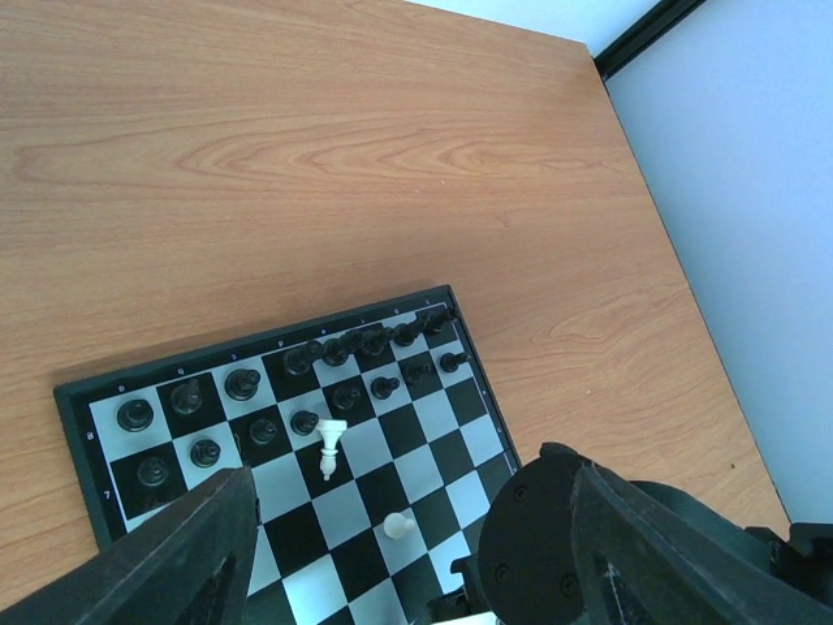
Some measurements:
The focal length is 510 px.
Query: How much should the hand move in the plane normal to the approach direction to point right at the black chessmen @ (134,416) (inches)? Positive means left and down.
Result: 6.0, 3.7
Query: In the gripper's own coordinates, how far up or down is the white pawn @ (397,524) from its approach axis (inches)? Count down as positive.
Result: 7.6
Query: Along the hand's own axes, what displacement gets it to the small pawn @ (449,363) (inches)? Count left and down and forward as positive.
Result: -1.0, 5.0, 10.6
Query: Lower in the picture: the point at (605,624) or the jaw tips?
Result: the point at (605,624)
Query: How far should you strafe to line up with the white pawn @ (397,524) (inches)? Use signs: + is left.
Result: 0.4
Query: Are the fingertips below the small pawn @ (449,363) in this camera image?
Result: yep
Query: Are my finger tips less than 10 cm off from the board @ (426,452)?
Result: nope
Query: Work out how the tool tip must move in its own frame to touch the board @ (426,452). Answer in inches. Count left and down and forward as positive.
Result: -0.3, 6.7, 8.6
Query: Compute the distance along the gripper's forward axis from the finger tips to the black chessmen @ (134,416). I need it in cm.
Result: 15.3
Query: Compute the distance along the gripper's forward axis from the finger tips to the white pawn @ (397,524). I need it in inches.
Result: 6.8
